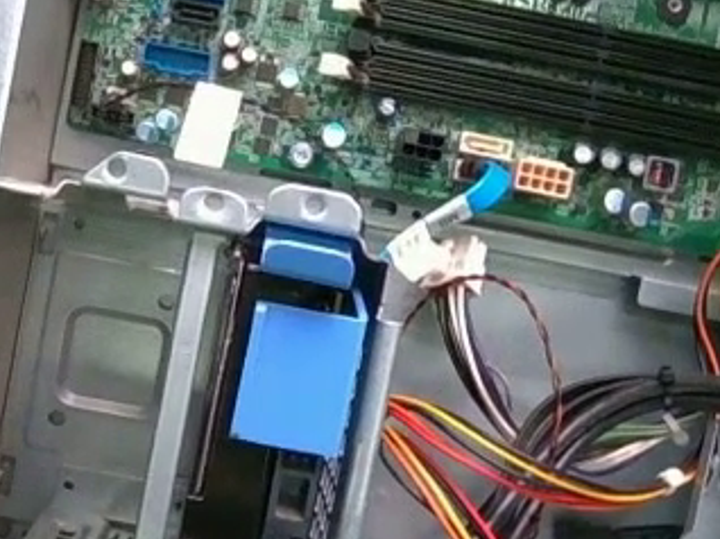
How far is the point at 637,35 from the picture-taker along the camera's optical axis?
30.8 cm

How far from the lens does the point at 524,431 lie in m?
0.284

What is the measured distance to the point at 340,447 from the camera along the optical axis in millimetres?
168

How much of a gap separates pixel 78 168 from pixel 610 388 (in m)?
0.187

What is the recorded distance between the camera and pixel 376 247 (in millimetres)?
316

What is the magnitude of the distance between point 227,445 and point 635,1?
0.224 m

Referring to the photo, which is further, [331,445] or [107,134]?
[107,134]

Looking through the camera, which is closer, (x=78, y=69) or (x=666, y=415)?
(x=78, y=69)

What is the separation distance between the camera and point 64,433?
12.13 inches

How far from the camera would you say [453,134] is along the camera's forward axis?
30.6cm

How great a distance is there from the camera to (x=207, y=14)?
0.940 feet

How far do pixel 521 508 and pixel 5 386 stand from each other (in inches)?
6.77

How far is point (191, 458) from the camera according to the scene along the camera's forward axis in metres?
0.166

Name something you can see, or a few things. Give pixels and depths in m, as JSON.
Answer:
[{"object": "green motherboard", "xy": [517, 48], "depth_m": 0.302}]

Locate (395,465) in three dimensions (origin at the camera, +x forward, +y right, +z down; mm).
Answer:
(267, 10, 57)

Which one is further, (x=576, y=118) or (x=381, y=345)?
(x=576, y=118)

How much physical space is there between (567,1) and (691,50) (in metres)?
0.044

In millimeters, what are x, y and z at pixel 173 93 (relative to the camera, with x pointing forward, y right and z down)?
(292, -62, -58)
